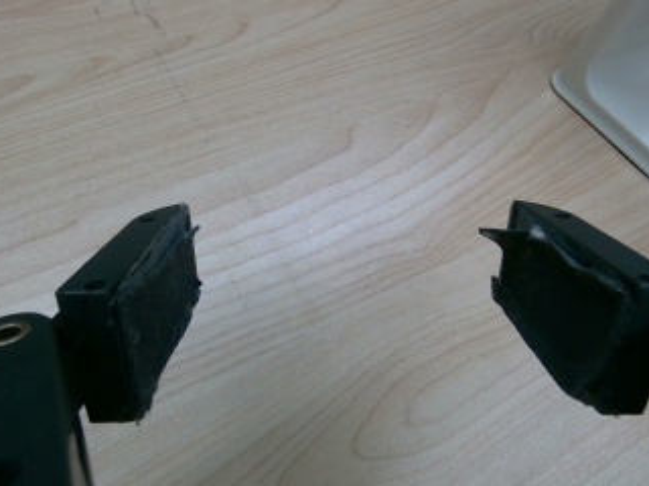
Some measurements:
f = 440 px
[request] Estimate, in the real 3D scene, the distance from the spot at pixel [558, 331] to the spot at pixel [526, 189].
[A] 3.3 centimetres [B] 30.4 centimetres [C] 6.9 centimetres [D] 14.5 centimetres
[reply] [D] 14.5 centimetres
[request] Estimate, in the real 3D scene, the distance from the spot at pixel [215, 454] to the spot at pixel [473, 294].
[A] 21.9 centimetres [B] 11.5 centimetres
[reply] [B] 11.5 centimetres
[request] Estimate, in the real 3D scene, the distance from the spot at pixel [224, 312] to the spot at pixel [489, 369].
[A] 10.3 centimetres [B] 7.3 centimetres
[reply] [A] 10.3 centimetres
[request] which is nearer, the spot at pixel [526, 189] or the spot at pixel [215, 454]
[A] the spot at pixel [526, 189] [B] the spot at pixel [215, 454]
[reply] [B] the spot at pixel [215, 454]
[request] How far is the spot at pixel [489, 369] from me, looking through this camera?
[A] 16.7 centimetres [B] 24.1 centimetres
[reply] [A] 16.7 centimetres
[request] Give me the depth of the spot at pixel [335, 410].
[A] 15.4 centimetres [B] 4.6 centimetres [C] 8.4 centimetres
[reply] [A] 15.4 centimetres
